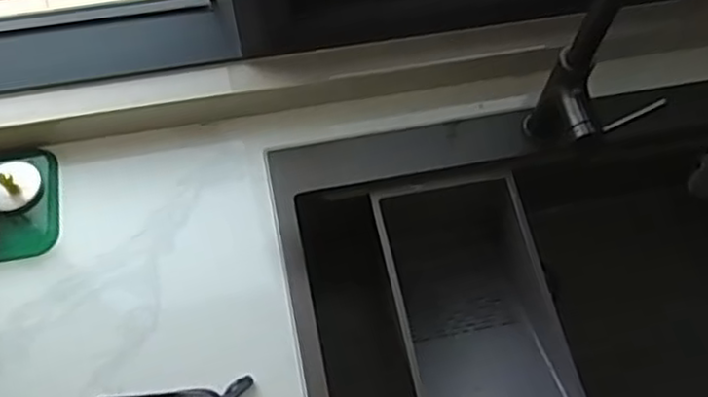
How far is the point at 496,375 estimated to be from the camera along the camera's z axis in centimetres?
87.3

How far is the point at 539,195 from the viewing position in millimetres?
1010

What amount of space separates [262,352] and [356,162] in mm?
285

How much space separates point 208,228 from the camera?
2.808 ft

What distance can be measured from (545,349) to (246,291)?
1.280 feet

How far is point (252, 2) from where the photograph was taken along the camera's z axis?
765 mm

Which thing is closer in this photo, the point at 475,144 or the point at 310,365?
the point at 310,365

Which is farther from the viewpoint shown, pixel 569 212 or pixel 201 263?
pixel 569 212

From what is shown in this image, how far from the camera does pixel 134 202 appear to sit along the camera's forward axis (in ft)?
2.879

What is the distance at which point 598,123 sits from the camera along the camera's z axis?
0.791 m

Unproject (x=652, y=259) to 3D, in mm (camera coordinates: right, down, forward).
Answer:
(413, 84, 948)

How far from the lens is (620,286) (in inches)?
39.28

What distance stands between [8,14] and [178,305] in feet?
1.520

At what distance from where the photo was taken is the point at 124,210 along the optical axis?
873mm

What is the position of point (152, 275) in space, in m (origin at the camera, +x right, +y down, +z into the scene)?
(-0.245, 0.094, 0.832)

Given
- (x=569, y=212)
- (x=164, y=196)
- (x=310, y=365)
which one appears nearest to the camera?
(x=310, y=365)

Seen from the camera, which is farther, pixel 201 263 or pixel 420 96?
pixel 420 96

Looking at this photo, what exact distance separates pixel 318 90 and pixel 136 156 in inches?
10.20

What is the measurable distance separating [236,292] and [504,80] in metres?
0.446

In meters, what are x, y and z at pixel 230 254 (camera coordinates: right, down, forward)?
(-0.152, 0.069, 0.842)

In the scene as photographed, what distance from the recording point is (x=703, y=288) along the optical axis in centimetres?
93.2

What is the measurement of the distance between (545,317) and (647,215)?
204 mm

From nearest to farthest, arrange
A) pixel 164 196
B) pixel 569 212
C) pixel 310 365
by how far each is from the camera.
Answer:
pixel 310 365, pixel 164 196, pixel 569 212
